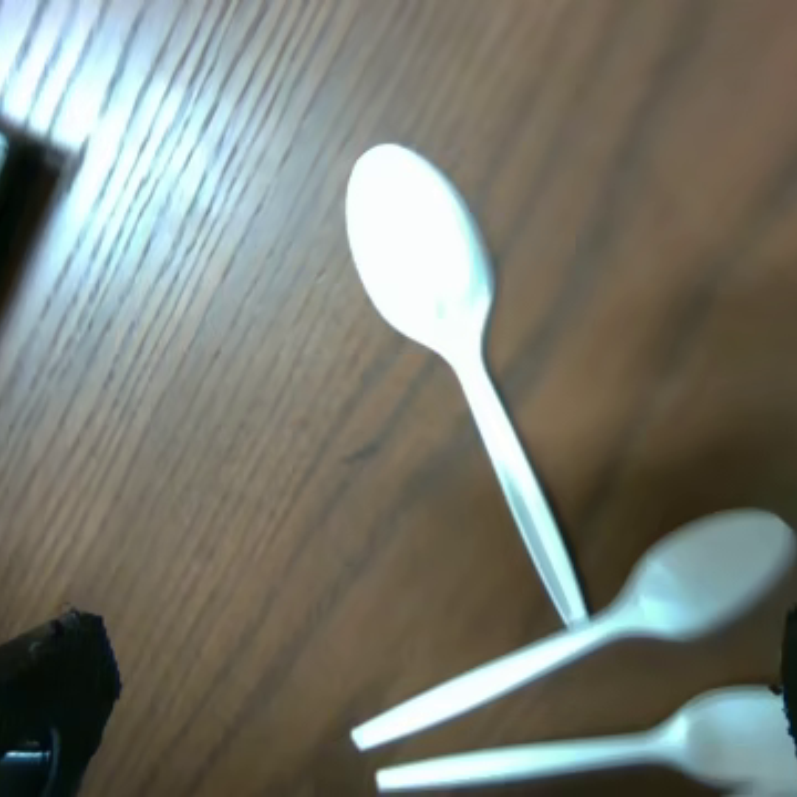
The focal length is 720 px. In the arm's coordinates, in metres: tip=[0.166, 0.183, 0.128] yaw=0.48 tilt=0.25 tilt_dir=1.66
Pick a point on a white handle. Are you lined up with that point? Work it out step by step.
White handle: pixel (534, 519)
Where the gripper would land: (394, 409)
Error right in the image ≈ 0.046 m
Error up in the image ≈ -0.037 m
Image right, in the arm's axes = (cos(yaw), sin(yaw)) = (cos(0.48), sin(0.48)) = (0.887, 0.462)
Image up, in the arm's axes = (-sin(yaw), cos(yaw)) = (-0.462, 0.887)
Move = error right * image right + error up * image up = 0.046 * (0.887, 0.462) + (-0.037) * (-0.462, 0.887) = (0.058, -0.012) m
Target = tip + move = (0.166, 0.183) + (0.058, -0.012) = (0.224, 0.171) m
Distance to move = sqrt(0.058^2 + (-0.012)^2) = 0.059 m
Lined up (within 0.02 m)? 0.059 >= 0.02, so no
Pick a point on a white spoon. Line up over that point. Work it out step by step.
White spoon: pixel (727, 740)
Where the gripper would land: (394, 409)
Error right in the image ≈ 0.120 m
Error up in the image ≈ -0.123 m
Image right, in the arm's axes = (cos(yaw), sin(yaw)) = (cos(0.48), sin(0.48)) = (0.887, 0.462)
Image up, in the arm's axes = (-sin(yaw), cos(yaw)) = (-0.462, 0.887)
Move = error right * image right + error up * image up = 0.120 * (0.887, 0.462) + (-0.123) * (-0.462, 0.887) = (0.163, -0.054) m
Target = tip + move = (0.166, 0.183) + (0.163, -0.054) = (0.329, 0.129) m
Distance to move = sqrt(0.163^2 + (-0.054)^2) = 0.172 m
Already lined up (within 0.02 m)? 0.172 >= 0.02, so no
